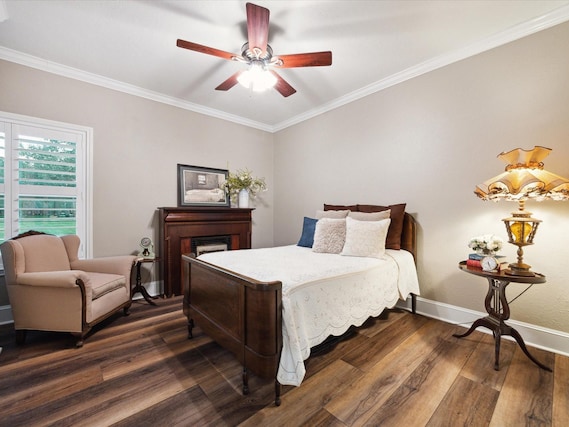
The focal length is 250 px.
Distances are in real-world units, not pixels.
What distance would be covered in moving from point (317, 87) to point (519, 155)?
7.71 feet

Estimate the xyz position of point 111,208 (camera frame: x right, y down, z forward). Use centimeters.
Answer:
(-224, -6, 332)

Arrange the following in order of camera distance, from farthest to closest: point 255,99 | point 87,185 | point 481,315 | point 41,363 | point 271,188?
1. point 271,188
2. point 255,99
3. point 87,185
4. point 481,315
5. point 41,363

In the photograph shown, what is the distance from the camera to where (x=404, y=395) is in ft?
5.33

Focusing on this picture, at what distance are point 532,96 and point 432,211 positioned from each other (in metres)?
1.29

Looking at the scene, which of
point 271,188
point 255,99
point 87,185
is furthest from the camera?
point 271,188

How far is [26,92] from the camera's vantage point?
2818 mm

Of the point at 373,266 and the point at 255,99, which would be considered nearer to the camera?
the point at 373,266

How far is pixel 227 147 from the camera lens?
440cm

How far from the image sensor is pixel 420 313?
2.91m

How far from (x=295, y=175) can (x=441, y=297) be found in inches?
112

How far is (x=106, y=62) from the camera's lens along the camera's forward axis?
2.89 m

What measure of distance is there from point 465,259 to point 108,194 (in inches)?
168

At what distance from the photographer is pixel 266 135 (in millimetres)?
4959

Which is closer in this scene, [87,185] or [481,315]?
[481,315]

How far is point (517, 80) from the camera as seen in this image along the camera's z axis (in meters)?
2.29

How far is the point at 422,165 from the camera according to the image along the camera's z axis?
9.55 ft

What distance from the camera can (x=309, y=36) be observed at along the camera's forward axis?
2.43 meters

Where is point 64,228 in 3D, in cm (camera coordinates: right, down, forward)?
(-258, 18, 302)

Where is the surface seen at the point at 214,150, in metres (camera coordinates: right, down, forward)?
(-1.17, -1.05, 4.25)

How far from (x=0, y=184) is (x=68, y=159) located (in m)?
0.64

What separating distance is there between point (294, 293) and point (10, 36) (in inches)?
141

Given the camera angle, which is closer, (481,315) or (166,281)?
(481,315)
